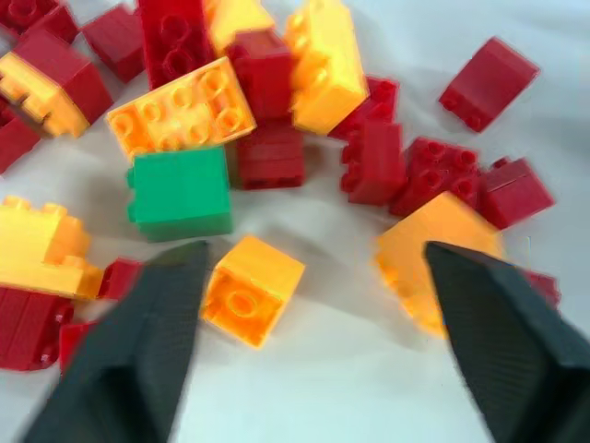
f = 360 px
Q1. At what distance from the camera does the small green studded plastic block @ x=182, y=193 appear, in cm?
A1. About 13.8 cm

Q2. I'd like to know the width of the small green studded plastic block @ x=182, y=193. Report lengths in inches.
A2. About 1.5 in

